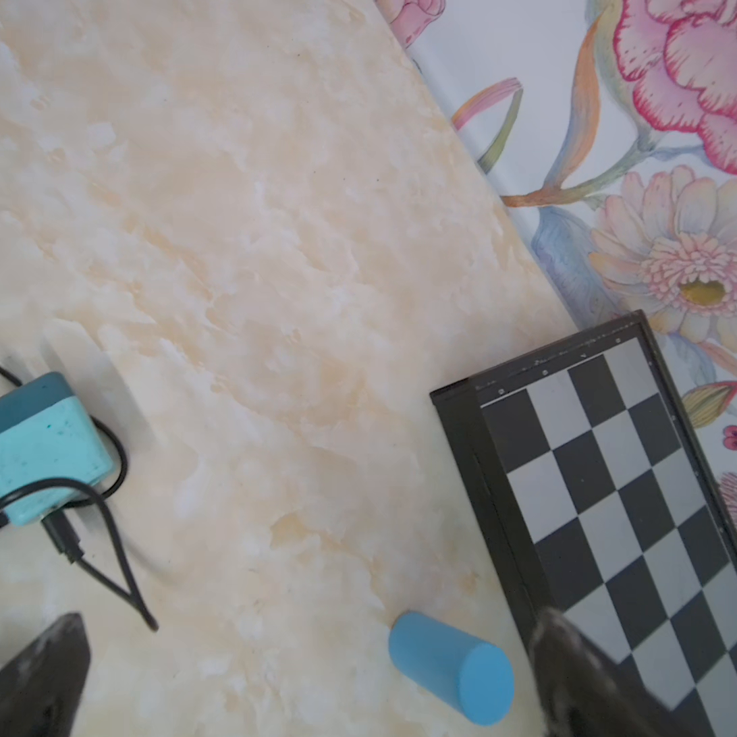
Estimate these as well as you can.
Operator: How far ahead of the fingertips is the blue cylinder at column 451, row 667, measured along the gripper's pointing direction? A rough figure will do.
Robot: 6 centimetres
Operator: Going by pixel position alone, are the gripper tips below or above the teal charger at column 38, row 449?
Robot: Below
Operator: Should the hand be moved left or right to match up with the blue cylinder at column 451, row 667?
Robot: Right
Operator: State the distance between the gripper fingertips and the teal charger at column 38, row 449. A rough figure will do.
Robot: 14 centimetres
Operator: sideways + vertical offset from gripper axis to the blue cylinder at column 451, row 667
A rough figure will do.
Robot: Right 6 centimetres, down 10 centimetres
